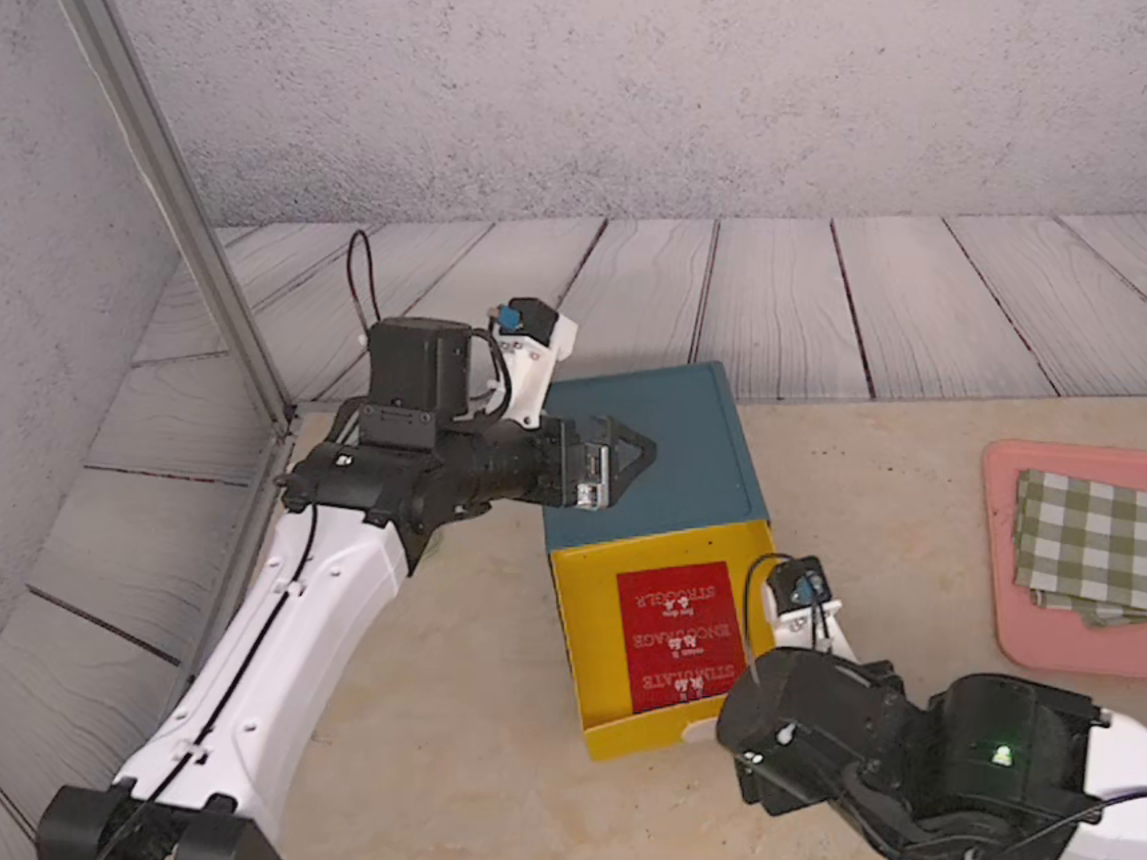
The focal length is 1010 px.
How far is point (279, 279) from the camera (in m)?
1.133
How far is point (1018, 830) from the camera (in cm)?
44.7
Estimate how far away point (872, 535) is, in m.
1.112
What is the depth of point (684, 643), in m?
0.847
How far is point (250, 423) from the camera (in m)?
1.237
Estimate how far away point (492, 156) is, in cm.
102.3
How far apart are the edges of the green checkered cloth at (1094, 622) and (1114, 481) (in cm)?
17.8
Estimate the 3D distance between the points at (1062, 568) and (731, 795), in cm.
42.7
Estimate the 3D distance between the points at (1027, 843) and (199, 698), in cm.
38.8
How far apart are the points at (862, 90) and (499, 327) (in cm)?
47.7
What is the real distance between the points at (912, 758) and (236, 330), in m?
0.964
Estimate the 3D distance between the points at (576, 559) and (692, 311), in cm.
39.7
